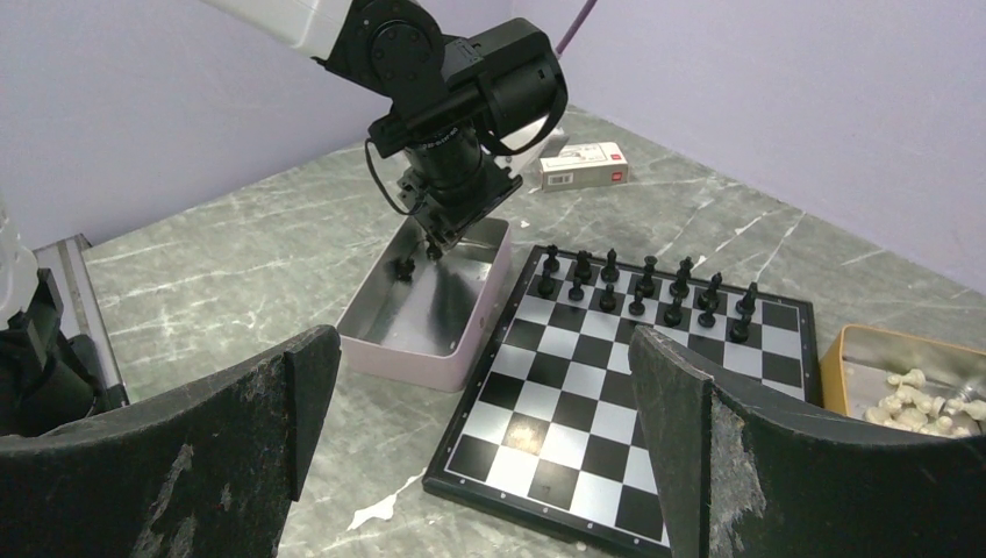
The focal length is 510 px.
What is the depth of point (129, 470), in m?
0.067
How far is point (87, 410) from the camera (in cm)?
41.6
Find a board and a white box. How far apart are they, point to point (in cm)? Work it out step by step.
Board: at (616, 430), depth: about 39.5 cm
White box: at (584, 165), depth: about 64.2 cm
Difference across the image: about 26.2 cm
Depth difference = 64.2 - 39.5 = 24.7 cm
Straight-line distance = sqrt(difference across the image^2 + depth difference^2) = sqrt(26.2^2 + 24.7^2) = 36.0 cm
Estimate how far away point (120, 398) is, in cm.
44.8
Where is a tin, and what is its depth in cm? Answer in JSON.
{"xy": [406, 353], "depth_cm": 41.8}
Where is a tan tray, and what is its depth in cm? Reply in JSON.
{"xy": [840, 349], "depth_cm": 40.4}
